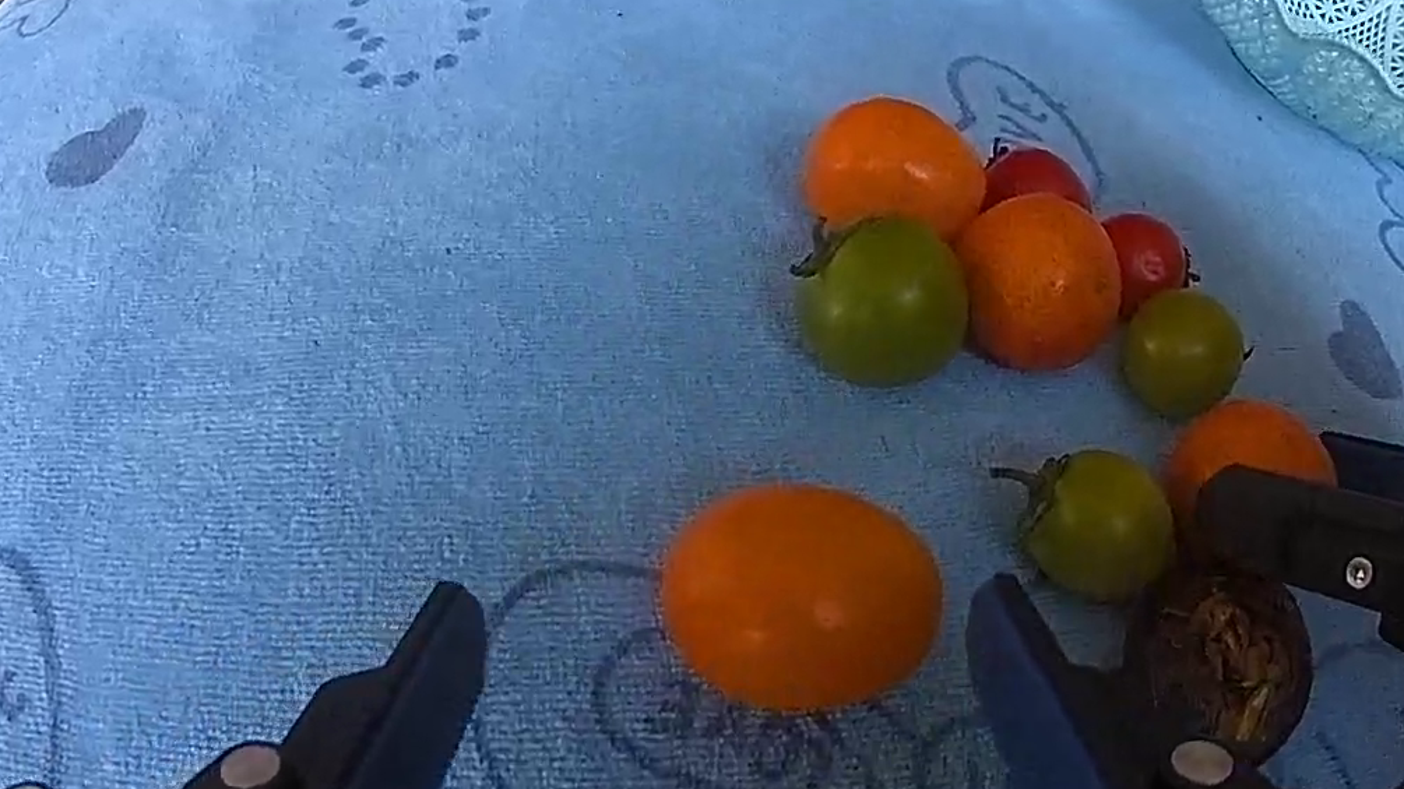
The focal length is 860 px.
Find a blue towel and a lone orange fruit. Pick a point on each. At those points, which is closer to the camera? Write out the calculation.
Blue towel: at (315, 310), depth ≈ 17.4 cm
Lone orange fruit: at (803, 596), depth ≈ 12.2 cm
Depths: 12.2 < 17.4
Answer: lone orange fruit
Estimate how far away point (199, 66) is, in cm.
22.6
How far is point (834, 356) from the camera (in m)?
0.169
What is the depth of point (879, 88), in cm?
25.0
